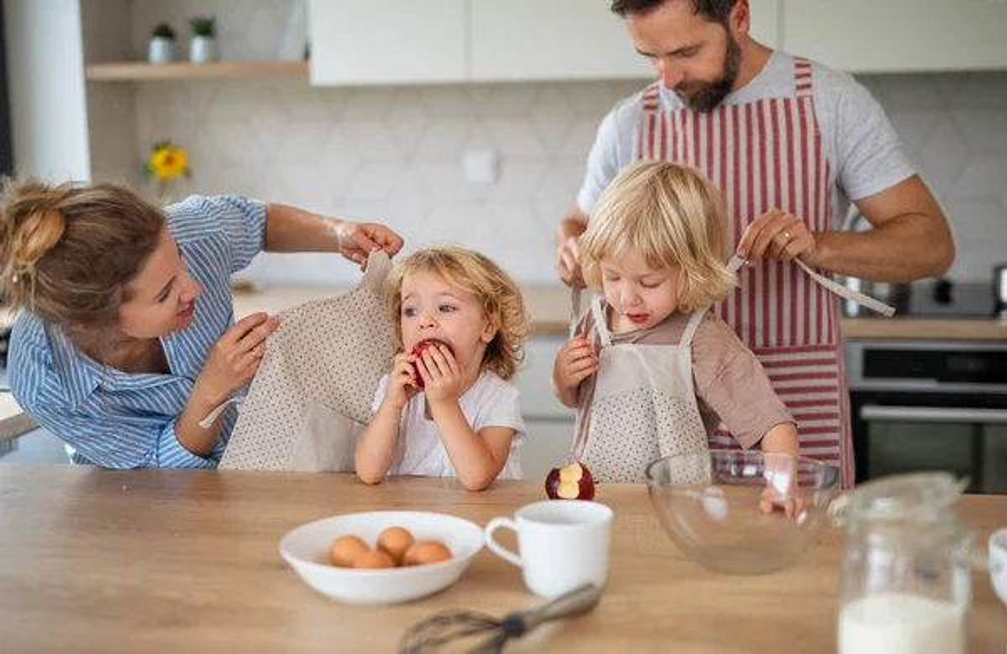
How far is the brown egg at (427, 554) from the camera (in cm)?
112.3
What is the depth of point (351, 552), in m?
1.127
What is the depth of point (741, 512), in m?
1.115
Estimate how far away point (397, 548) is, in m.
1.149
